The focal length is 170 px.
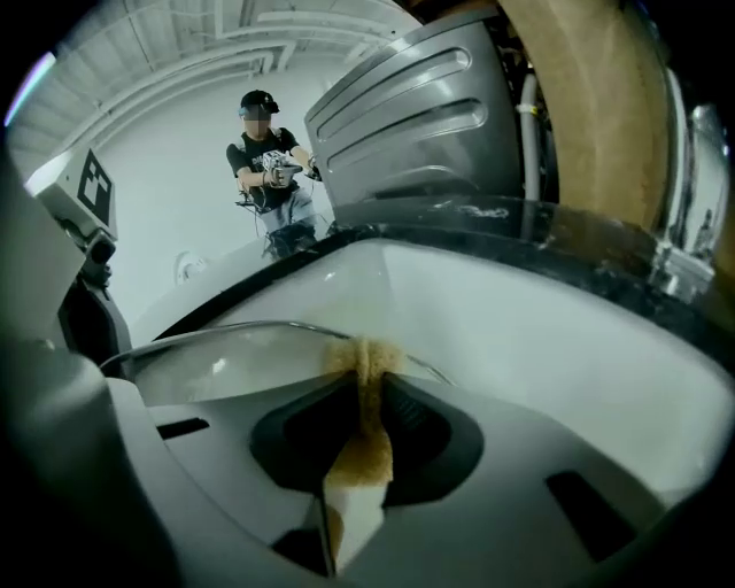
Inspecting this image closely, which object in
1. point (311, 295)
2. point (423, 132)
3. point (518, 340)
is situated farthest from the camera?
point (423, 132)

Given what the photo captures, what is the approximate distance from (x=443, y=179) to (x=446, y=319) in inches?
10.90

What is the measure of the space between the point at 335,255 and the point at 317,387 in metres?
0.099

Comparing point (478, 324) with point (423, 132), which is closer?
point (478, 324)

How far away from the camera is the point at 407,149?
0.273m

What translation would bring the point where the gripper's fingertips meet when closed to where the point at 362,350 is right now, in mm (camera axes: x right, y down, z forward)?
(1, -12, 9)

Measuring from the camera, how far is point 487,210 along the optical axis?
0.332 ft

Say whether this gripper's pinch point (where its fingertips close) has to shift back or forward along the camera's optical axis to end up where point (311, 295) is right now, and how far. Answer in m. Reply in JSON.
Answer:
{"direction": "forward", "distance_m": 0.029}

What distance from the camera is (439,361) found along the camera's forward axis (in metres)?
0.140

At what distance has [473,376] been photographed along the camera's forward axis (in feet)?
0.364

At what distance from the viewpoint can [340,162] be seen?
39.3 cm

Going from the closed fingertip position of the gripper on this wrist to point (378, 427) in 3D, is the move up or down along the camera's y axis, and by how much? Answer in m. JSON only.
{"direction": "down", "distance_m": 0.041}

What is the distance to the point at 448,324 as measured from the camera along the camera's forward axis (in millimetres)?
121

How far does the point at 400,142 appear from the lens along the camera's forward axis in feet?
0.890

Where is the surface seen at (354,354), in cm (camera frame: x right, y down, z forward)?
(-1.1, 4.4, 11.6)

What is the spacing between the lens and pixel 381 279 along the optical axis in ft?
0.525

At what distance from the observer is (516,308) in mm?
78

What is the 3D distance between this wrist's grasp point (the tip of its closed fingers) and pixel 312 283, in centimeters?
7.6

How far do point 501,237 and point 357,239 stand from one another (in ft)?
0.355

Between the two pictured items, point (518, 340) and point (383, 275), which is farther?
point (383, 275)

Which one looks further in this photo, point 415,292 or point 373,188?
point 373,188

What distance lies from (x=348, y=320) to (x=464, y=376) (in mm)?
106

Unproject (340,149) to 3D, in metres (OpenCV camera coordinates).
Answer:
(-0.076, -0.358, 0.365)

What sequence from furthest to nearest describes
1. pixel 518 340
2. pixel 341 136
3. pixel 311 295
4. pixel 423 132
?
pixel 341 136 → pixel 423 132 → pixel 311 295 → pixel 518 340

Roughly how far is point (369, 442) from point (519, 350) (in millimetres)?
117

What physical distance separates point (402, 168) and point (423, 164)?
0.155 ft

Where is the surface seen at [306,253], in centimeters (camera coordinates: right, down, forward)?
(-4.9, -2.9, 12.7)
